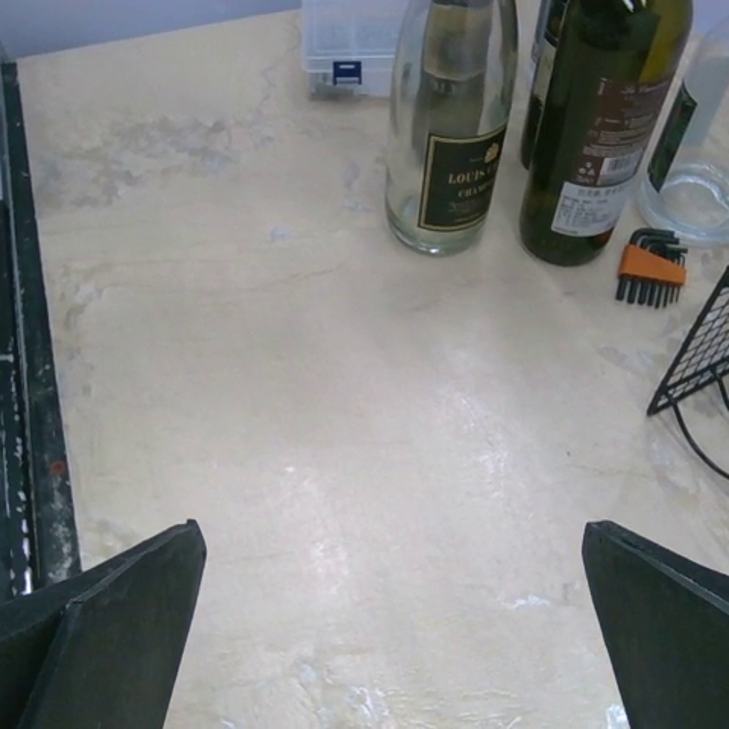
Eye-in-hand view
Query: Suppose the gold-and-dark label at x=460, y=167 is pushed on its right side, camera view. Does it slide toward the white label at x=591, y=205?
Result: no
Query: After a quarter turn clockwise of the image, which of the bottle at x=456, y=49 or the white label at x=591, y=205 lies closer to the right edge?
Result: the bottle
Query: A lid slides in horizontally and hides the gold-and-dark label at x=460, y=167 only after hiding the white label at x=591, y=205. From which side of the image does it enter: right or left?
Result: right
